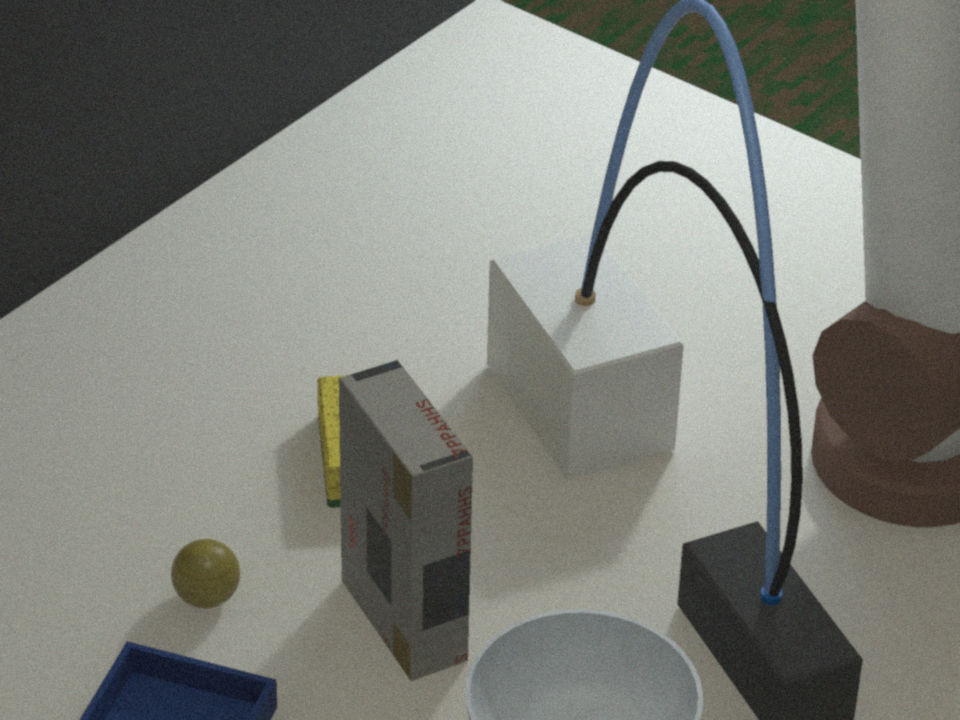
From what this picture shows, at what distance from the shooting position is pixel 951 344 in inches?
71.13

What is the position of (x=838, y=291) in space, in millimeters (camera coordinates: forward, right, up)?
(2063, 253, 48)

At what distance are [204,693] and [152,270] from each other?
420mm

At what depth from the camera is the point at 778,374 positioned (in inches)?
65.94

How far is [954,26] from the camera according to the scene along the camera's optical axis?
1.699 meters

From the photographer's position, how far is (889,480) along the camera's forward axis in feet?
6.092

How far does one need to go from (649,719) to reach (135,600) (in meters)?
0.331

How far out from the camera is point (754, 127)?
166.0 cm

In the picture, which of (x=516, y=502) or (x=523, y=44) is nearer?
(x=516, y=502)

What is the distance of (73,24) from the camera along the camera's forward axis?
6.401 ft

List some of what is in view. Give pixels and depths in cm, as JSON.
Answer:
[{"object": "ball", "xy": [205, 573], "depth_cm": 177.7}]

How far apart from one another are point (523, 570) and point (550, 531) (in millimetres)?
40

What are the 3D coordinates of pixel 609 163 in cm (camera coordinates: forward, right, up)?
(184.8, 8.2, 12.4)

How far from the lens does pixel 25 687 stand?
5.742 ft

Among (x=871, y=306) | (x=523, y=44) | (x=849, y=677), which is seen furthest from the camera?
(x=523, y=44)

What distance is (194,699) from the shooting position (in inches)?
68.55

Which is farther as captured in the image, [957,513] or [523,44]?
[523,44]

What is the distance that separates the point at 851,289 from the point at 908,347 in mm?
275
